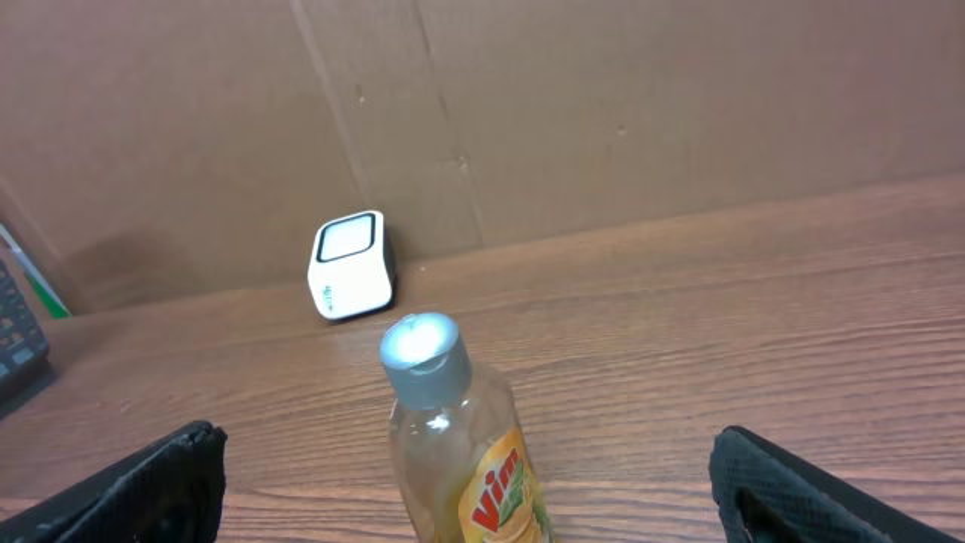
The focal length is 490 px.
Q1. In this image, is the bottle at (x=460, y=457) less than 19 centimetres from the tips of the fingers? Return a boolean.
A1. true

